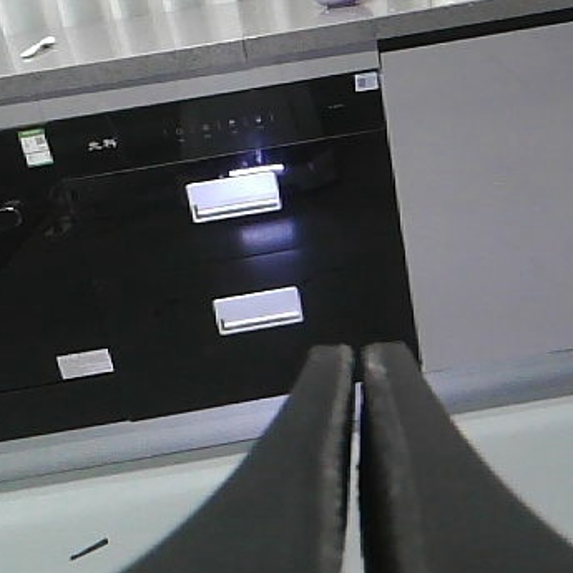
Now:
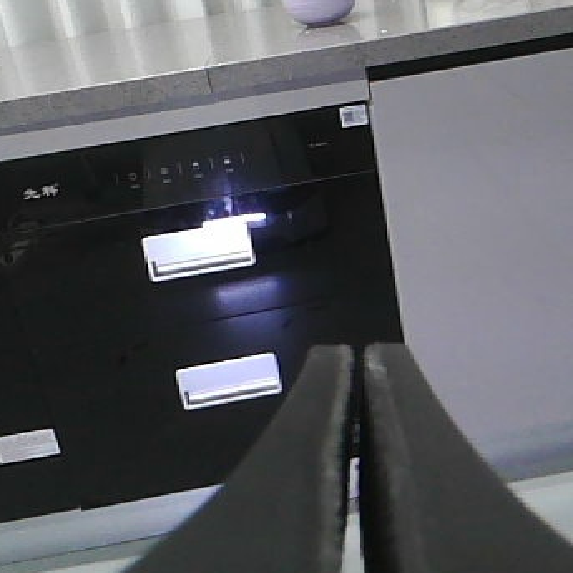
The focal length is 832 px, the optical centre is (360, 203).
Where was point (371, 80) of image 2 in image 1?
[381, 51]
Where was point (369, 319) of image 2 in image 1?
[377, 261]
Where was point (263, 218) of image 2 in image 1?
[283, 169]
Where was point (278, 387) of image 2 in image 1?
[299, 317]
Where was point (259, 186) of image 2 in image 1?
[286, 141]
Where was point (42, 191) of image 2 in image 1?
[103, 143]
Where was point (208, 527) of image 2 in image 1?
on the gripper
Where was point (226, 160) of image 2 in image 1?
[258, 118]
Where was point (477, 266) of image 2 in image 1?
[472, 213]
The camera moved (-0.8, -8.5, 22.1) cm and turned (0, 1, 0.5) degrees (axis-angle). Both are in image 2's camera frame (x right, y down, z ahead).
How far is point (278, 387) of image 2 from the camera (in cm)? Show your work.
Match in image 1: (299, 317)
Lens distortion: small
Corrected for the turn = (299, 317) rotated by (0, -1, -0.5) degrees = (285, 318)
Parallax in y = 318 − 387 = -69 px
Pixels from centre = 318 − 203 = 115 px
Depth = (focal length × move down − pixels from centre × move ahead) ÷ parallax = (832 × (-8.5) − 115 × 22.1) ÷ (-69) = (-7072 − 2541.5) ÷ (-69) = -9613.5 ÷ (-69) = 139.3 cm
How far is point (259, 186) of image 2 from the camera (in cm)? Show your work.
Match in image 1: (286, 141)
Lens distortion: small
Corrected for the turn = (286, 141) rotated by (0, -1, -0.5) degrees = (271, 142)
Parallax in y = 142 − 186 = -44 px
Pixels from centre = 142 − 203 = -61 px
Depth = (focal length × move down − pixels from centre × move ahead) ÷ parallax = (832 × (-8.5) − (-61) × 22.1) ÷ (-44) = (-7072 − (-1348.1)) ÷ (-44) = -5723.9 ÷ (-44) = 130.1 cm
